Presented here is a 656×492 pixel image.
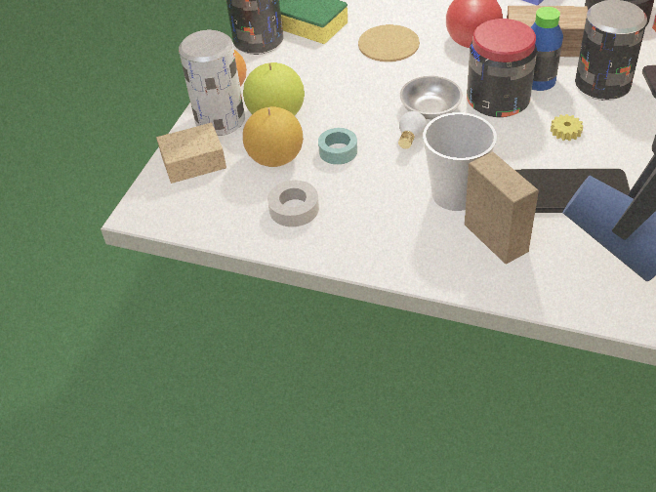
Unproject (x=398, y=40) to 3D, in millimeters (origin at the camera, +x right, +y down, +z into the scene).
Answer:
(103, -297, 1238)

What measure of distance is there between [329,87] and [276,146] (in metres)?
0.192

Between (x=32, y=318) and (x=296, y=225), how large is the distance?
1043 mm

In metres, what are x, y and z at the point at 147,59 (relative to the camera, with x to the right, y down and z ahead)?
(-0.514, -0.534, 2.469)

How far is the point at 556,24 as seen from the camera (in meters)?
1.085

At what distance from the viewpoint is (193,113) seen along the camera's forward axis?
1114 millimetres

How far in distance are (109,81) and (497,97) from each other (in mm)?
1580

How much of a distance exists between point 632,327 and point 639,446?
76.9 cm

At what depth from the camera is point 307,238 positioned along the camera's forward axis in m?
0.987

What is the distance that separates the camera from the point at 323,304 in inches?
71.49

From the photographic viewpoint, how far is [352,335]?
175.5 centimetres

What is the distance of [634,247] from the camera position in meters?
0.817

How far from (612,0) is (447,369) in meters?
0.827

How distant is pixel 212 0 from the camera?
2.663 m

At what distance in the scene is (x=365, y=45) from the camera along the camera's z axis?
1.235 metres

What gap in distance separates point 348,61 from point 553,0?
34.1cm

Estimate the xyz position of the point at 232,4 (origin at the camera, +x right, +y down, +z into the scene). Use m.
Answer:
(-0.131, -0.333, 1.188)

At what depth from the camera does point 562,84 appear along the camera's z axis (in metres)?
1.152
